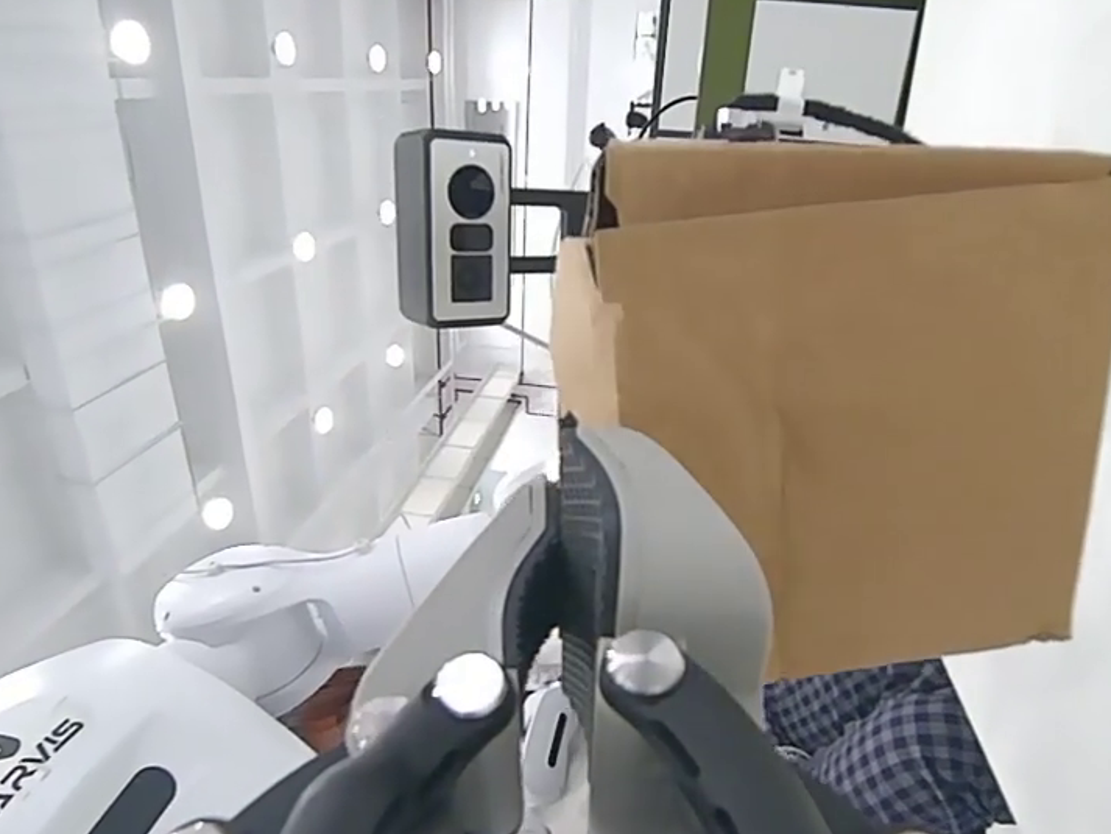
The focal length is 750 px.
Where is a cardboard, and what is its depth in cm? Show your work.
Pixel: (865, 340)
Endpoints: (825, 671), (844, 148)
Span in pixels = √((844 − 825)² + (671 − 148)²) = 523 px
Real span ≈ 10.0 cm
Depth = focal length × real span ÷ span in pixels = 750 × 10.0 ÷ 523 = 14.3 cm
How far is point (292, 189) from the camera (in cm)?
549.0
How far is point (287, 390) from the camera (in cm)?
570.7
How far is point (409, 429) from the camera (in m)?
7.034
